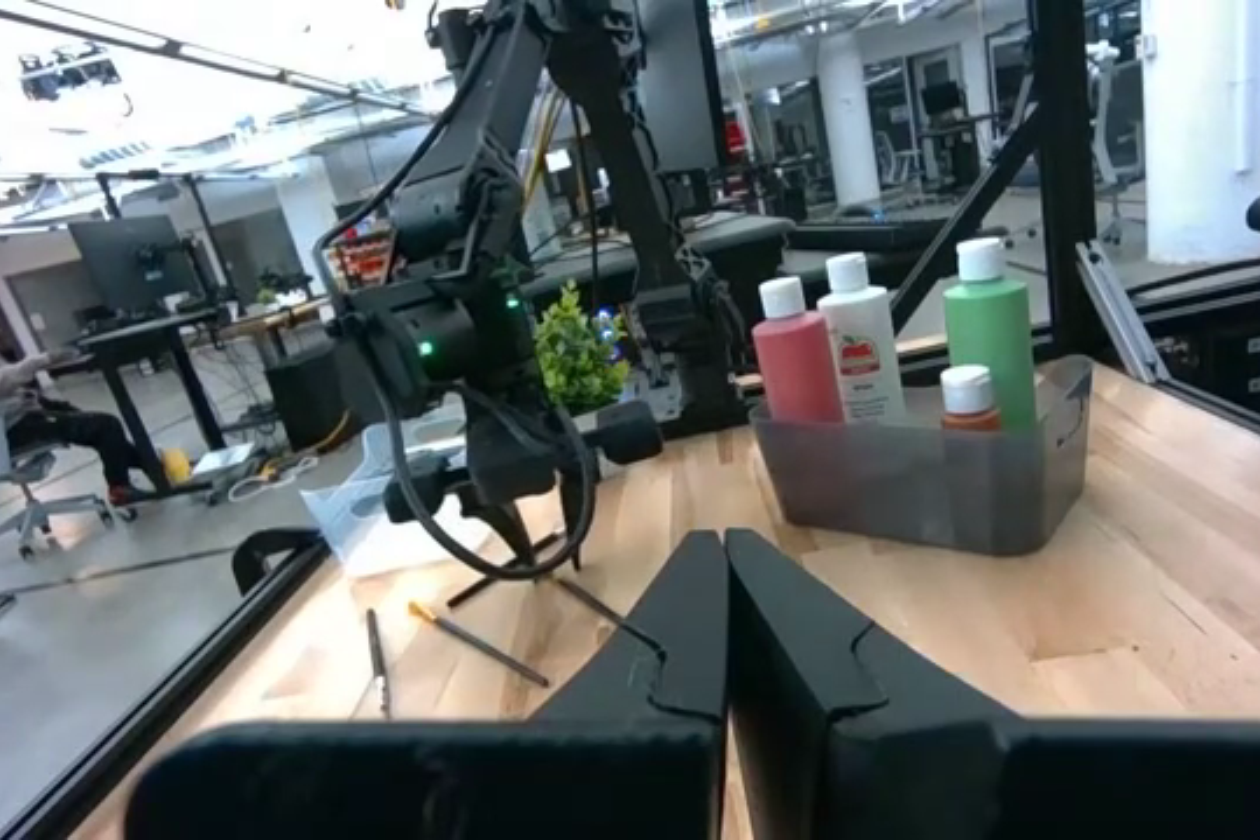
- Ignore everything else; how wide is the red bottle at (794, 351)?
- 4.7 cm
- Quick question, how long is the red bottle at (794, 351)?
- 9.7 cm
